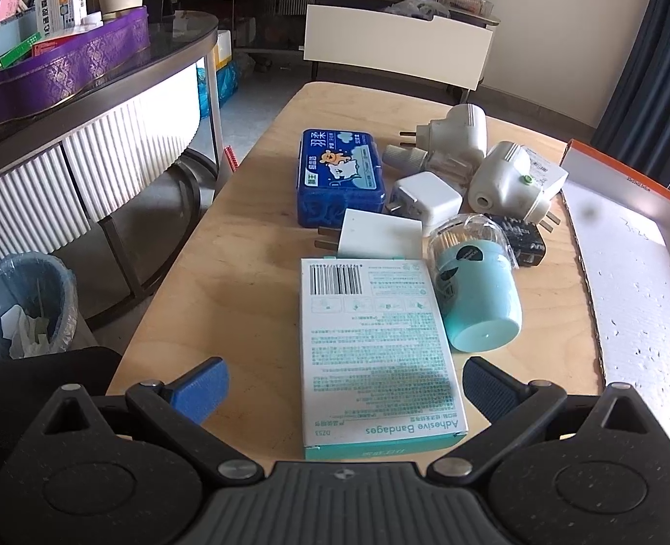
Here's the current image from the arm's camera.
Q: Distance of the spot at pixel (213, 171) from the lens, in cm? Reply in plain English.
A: Maybe 87.0 cm.
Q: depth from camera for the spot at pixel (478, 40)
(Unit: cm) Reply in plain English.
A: 90.1 cm from the camera.
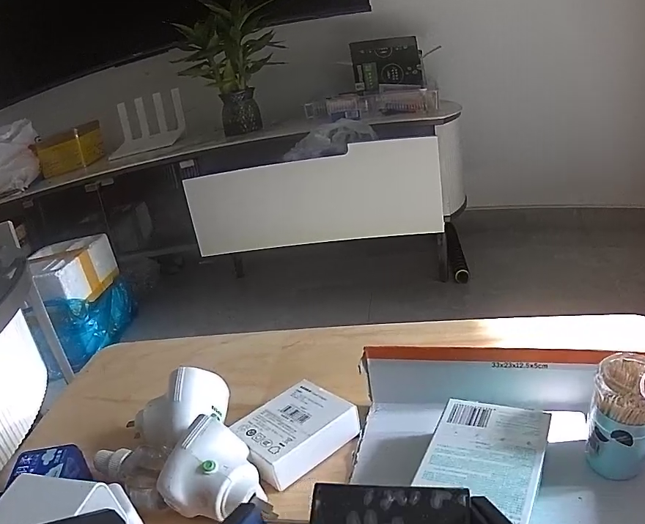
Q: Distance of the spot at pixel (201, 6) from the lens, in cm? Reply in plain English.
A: Maybe 143.1 cm.
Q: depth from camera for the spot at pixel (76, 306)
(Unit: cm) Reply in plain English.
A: 125.5 cm from the camera.
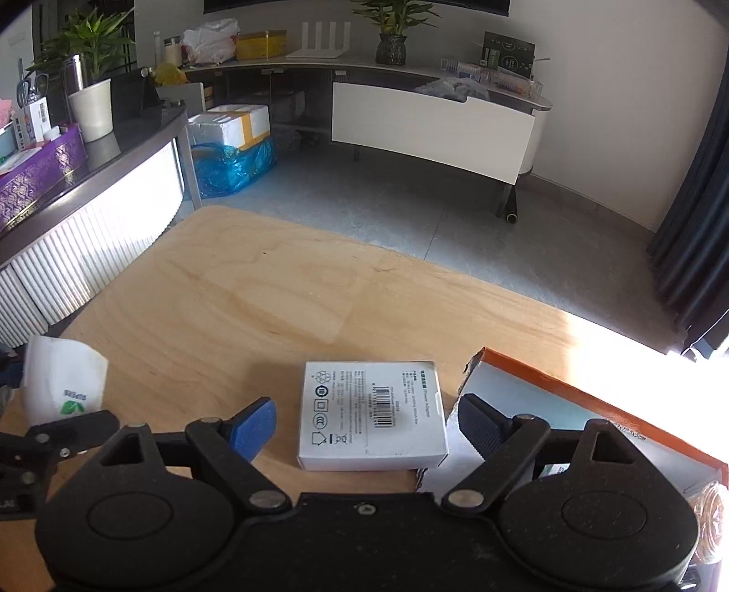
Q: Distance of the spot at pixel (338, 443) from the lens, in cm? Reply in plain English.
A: Maybe 15.5 cm.
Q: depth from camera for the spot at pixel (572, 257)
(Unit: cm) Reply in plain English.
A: 97.6 cm from the camera.
